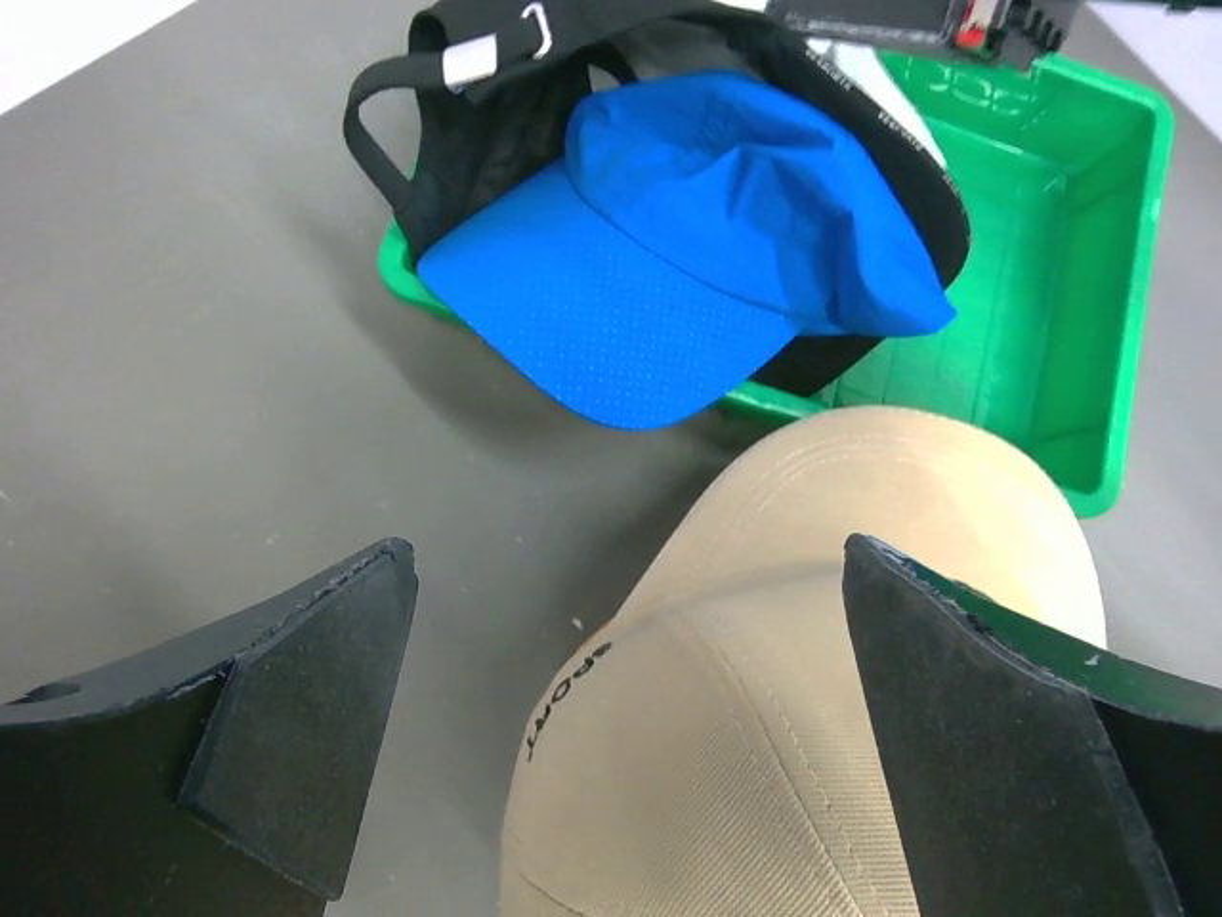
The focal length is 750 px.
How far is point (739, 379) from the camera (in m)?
0.34
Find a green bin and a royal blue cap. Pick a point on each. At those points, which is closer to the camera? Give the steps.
Green bin: pixel (1058, 148), depth ≈ 44.9 cm
Royal blue cap: pixel (711, 224), depth ≈ 32.2 cm
Compare the depths: 32.2 < 44.9
Closer: royal blue cap
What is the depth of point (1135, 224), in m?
0.39
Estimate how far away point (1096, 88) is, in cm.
40.8
